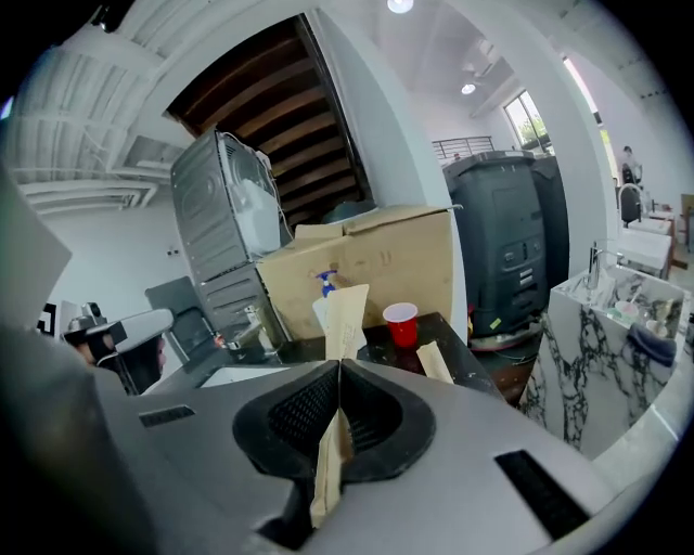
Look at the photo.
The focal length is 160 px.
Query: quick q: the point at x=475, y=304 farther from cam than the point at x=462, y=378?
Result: Yes
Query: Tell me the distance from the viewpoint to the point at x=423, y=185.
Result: 51.1 centimetres
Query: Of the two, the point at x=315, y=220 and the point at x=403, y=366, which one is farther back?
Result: The point at x=315, y=220
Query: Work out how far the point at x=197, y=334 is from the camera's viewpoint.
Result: 156.8 centimetres
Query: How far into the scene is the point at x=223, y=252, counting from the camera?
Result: 73.0 centimetres
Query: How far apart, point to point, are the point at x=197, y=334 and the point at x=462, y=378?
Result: 251.2 centimetres
